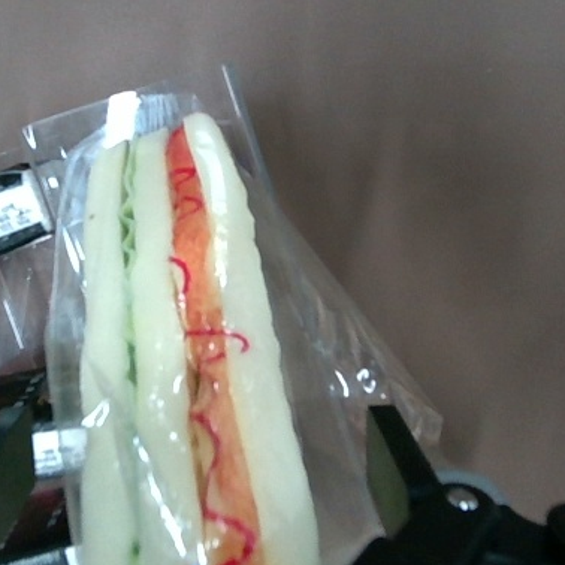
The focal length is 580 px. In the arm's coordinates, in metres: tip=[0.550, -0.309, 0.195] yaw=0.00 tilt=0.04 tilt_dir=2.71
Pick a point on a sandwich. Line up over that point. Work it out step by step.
Sandwich: pixel (190, 363)
Going straight down, the gripper lands at: (205, 412)
Gap right in the picture ~ -0.001 m
Gap up in the picture ~ 0.018 m
Picture right, in the arm's axes = (cos(yaw), sin(yaw)) = (cos(0.00), sin(0.00)) = (1.000, 0.000)
Picture up, in the arm's axes = (-sin(yaw), cos(yaw)) = (0.000, 1.000)
Move = gap right * picture right + gap up * picture up = -0.001 * (1.000, 0.000) + 0.018 * (0.000, 1.000) = (-0.001, 0.018) m
New position = tip + move = (0.550, -0.309) + (-0.001, 0.018) = (0.549, -0.291) m
Distance to move = sqrt((-0.001)**2 + 0.018**2) = 0.018 m
Lined up before moving (within 0.02 m)? 0.018 < 0.02, so yes
